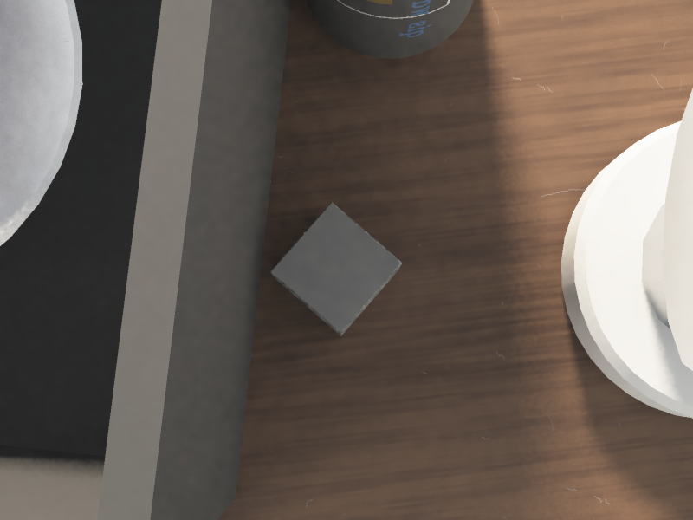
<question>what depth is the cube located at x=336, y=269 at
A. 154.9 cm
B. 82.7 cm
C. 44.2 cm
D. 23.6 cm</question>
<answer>C.</answer>
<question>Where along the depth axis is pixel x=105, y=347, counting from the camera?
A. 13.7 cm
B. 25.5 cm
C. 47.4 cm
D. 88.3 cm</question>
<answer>C.</answer>
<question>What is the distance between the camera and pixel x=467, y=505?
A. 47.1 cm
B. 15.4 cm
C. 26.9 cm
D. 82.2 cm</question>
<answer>A.</answer>
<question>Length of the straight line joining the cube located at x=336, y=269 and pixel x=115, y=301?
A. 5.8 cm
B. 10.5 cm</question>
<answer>B.</answer>
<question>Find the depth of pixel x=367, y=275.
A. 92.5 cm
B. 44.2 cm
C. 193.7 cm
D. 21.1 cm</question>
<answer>B.</answer>
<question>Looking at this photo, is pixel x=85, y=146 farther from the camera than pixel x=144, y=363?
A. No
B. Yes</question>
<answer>B.</answer>
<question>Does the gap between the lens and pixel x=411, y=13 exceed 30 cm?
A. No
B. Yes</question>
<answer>B.</answer>
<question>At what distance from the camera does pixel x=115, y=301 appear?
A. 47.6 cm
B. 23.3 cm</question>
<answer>A.</answer>
